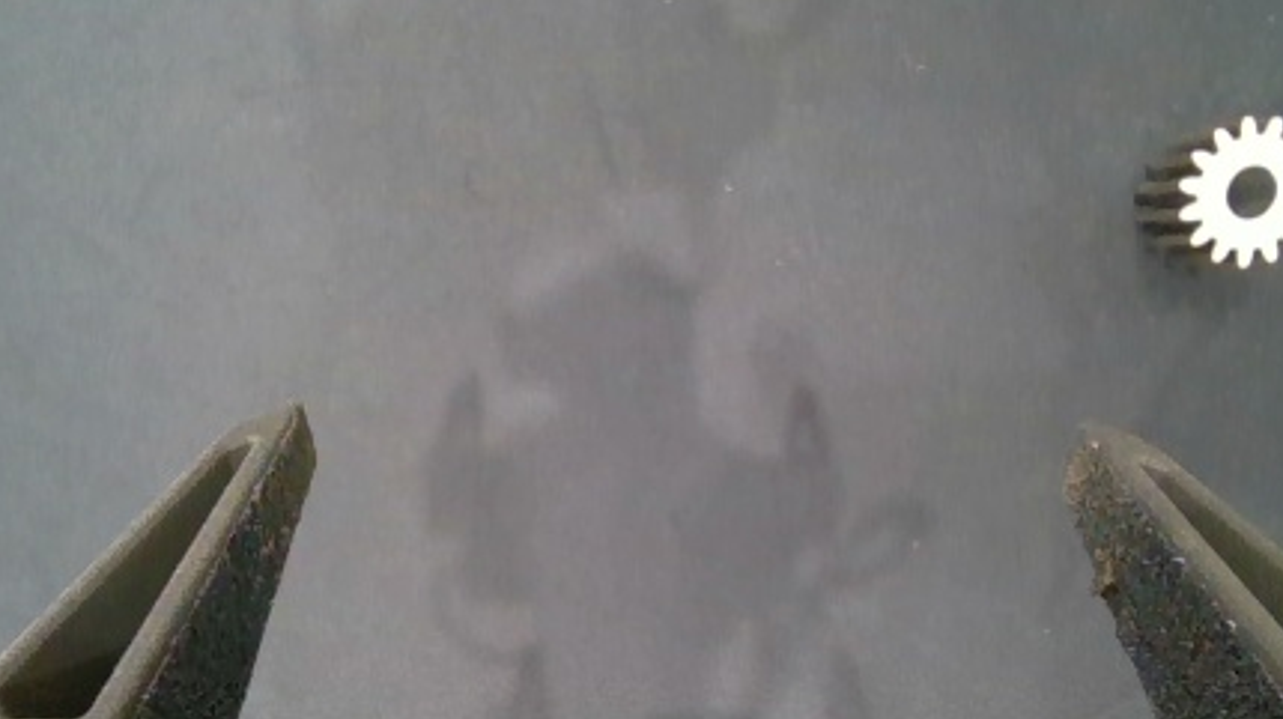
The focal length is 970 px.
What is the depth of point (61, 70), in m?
0.293
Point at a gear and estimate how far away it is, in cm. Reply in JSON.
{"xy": [1227, 201], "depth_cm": 29.1}
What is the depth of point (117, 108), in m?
0.295
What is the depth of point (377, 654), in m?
0.337
